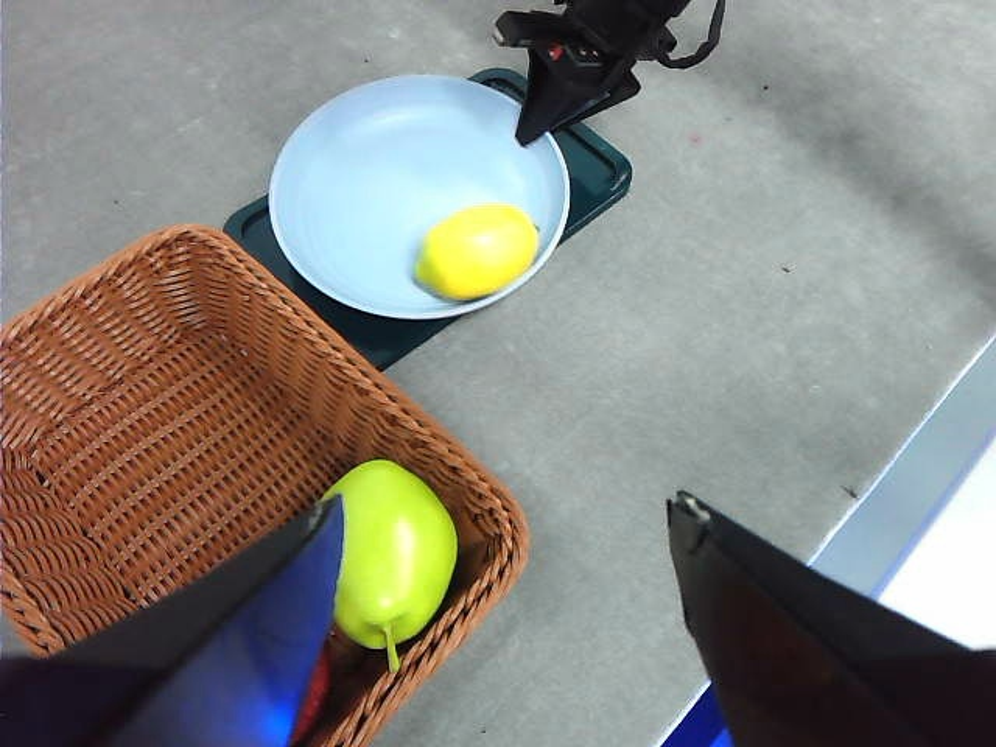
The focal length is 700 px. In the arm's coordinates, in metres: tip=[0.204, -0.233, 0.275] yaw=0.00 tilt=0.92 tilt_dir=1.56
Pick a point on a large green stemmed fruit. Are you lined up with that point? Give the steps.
Large green stemmed fruit: pixel (391, 545)
Spot straight below the gripper: (504, 708)
Gap right in the picture ≈ -0.051 m
Gap up in the picture ≈ 0.056 m
Picture right, in the arm's axes = (cos(yaw), sin(yaw)) = (cos(0.00), sin(0.00)) = (1.000, 0.000)
Picture up, in the arm's axes = (-sin(yaw), cos(yaw)) = (0.000, 1.000)
Move = gap right × picture right + gap up × picture up = -0.051 × (1.000, 0.000) + 0.056 × (0.000, 1.000) = (-0.051, 0.056) m
New position = tip + move = (0.204, -0.233) + (-0.051, 0.056) = (0.153, -0.177) m
Length of the move = √((-0.051)² + 0.056²) = 0.076 m
Lined up (within 0.02 m)? 0.076 ≥ 0.02, so no
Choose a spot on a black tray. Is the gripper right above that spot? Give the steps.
Black tray: pixel (599, 173)
Spot straight below the gripper: (504, 708)
Gap right in the picture ≈ 0.071 m
Gap up in the picture ≈ 0.364 m
Picture right, in the arm's axes = (cos(yaw), sin(yaw)) = (cos(0.00), sin(0.00)) = (1.000, 0.000)
Picture up, in the arm's axes = (-sin(yaw), cos(yaw)) = (0.000, 1.000)
Move = gap right × picture right + gap up × picture up = 0.071 × (1.000, 0.000) + 0.364 × (0.000, 1.000) = (0.071, 0.364) m
New position = tip + move = (0.204, -0.233) + (0.071, 0.364) = (0.275, 0.131) m
Length of the move = √(0.071² + 0.364²) = 0.371 m
Lined up (within 0.02 m)? 0.371 ≥ 0.02, so no
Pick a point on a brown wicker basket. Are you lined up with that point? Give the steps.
Brown wicker basket: pixel (142, 422)
Spot straight below the gripper: (504, 708)
Gap right in the picture ≈ -0.213 m
Gap up in the picture ≈ 0.151 m
Picture right, in the arm's axes = (cos(yaw), sin(yaw)) = (cos(0.00), sin(0.00)) = (1.000, 0.000)
Picture up, in the arm's axes = (-sin(yaw), cos(yaw)) = (0.000, 1.000)
Move = gap right × picture right + gap up × picture up = -0.213 × (1.000, 0.000) + 0.151 × (0.000, 1.000) = (-0.213, 0.151) m
New position = tip + move = (0.204, -0.233) + (-0.213, 0.151) = (-0.009, -0.082) m
Length of the move = √((-0.213)² + 0.151²) = 0.261 m
Lined up (within 0.02 m)? 0.261 ≥ 0.02, so no
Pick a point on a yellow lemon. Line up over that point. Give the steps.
Yellow lemon: pixel (478, 251)
Spot straight below the gripper: (504, 708)
Gap right in the picture ≈ -0.016 m
Gap up in the picture ≈ 0.243 m
Picture right, in the arm's axes = (cos(yaw), sin(yaw)) = (cos(0.00), sin(0.00)) = (1.000, 0.000)
Picture up, in the arm's axes = (-sin(yaw), cos(yaw)) = (0.000, 1.000)
Move = gap right × picture right + gap up × picture up = -0.016 × (1.000, 0.000) + 0.243 × (0.000, 1.000) = (-0.016, 0.243) m
New position = tip + move = (0.204, -0.233) + (-0.016, 0.243) = (0.188, 0.010) m
Length of the move = √((-0.016)² + 0.243²) = 0.244 m
Already lined up (within 0.02 m)? 0.244 ≥ 0.02, so no
